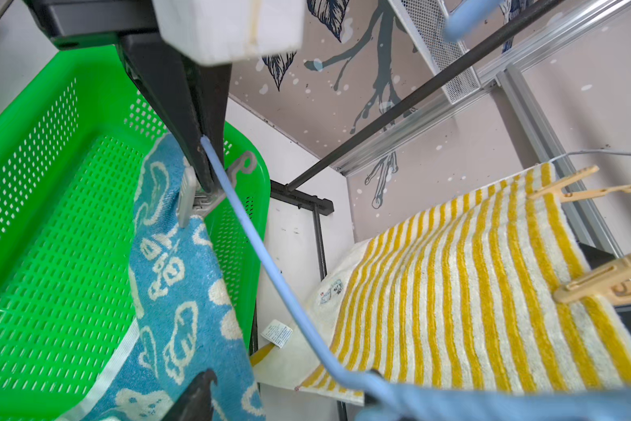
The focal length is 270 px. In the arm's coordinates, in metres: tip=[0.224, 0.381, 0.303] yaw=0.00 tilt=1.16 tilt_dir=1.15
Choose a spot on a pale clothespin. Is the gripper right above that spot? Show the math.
Pale clothespin: pixel (606, 281)
Going straight down, the gripper lands at: (102, 391)
Offset right in the picture ≈ 0.194 m
Offset up in the picture ≈ 0.059 m
Picture right, in the arm's axes = (cos(yaw), sin(yaw)) = (cos(0.00), sin(0.00)) = (1.000, 0.000)
Picture up, in the arm's axes = (-sin(yaw), cos(yaw)) = (0.000, 1.000)
Move = offset right × picture right + offset up × picture up = 0.194 × (1.000, 0.000) + 0.059 × (0.000, 1.000) = (0.194, 0.059) m
Goal = tip + move = (0.224, 0.381) + (0.194, 0.059) = (0.418, 0.440) m
Length of the move = √(0.194² + 0.059²) = 0.203 m
Lined up (within 0.02 m)? 0.203 ≥ 0.02, so no
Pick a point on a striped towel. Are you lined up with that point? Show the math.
Striped towel: pixel (434, 308)
Going straight down, the gripper lands at: (102, 391)
Offset right in the picture ≈ 0.211 m
Offset up in the picture ≈ 0.068 m
Picture right, in the arm's axes = (cos(yaw), sin(yaw)) = (cos(0.00), sin(0.00)) = (1.000, 0.000)
Picture up, in the arm's axes = (-sin(yaw), cos(yaw)) = (0.000, 1.000)
Move = offset right × picture right + offset up × picture up = 0.211 × (1.000, 0.000) + 0.068 × (0.000, 1.000) = (0.211, 0.068) m
Goal = tip + move = (0.224, 0.381) + (0.211, 0.068) = (0.435, 0.449) m
Length of the move = √(0.211² + 0.068²) = 0.222 m
Lined up (within 0.02 m)? 0.222 ≥ 0.02, so no
